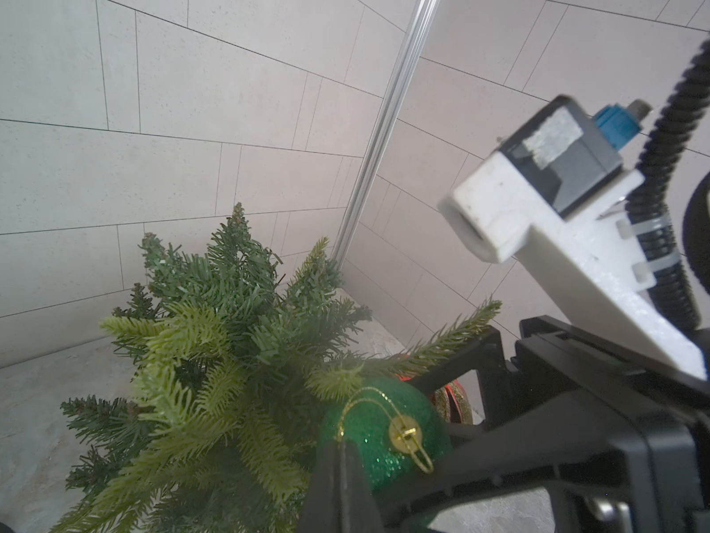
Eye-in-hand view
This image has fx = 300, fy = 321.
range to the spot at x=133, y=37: 0.349 m
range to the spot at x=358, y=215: 0.846 m
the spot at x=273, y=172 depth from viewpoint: 0.592 m
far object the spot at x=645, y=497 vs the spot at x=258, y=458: the spot at x=258, y=458
